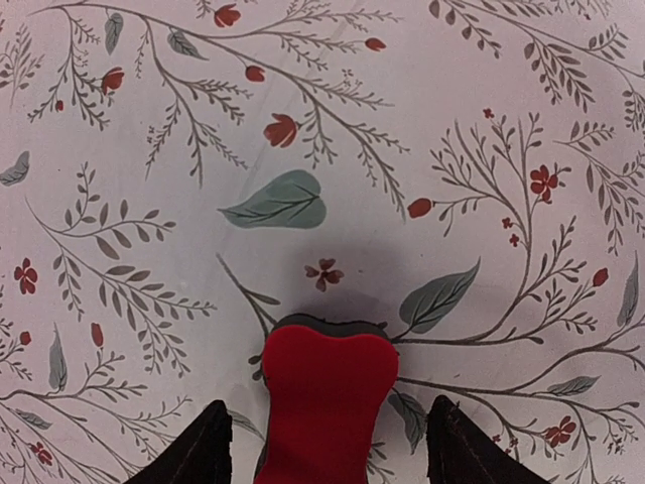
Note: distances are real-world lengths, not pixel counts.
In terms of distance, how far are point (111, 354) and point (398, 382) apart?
10.8cm

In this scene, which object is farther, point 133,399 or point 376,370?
point 133,399

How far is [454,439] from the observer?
0.07 m

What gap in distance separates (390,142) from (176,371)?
0.11m

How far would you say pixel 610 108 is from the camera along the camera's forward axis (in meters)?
0.11

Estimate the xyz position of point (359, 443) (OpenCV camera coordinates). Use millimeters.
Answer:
(10, 59, 88)

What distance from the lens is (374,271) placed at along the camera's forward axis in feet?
0.36

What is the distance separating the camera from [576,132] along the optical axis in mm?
108

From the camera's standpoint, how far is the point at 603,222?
4.23 inches

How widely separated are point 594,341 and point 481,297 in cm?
6.2

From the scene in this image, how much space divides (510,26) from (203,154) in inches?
5.19

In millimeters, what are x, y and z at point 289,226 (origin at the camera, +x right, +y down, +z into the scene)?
(-11, -4, 110)

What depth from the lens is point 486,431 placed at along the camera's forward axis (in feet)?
0.35

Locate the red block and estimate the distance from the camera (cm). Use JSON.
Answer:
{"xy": [325, 404], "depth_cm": 8.8}

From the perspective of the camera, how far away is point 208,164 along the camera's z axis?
0.11 meters

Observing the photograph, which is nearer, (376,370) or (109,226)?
(376,370)

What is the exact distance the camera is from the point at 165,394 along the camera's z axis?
0.363 feet
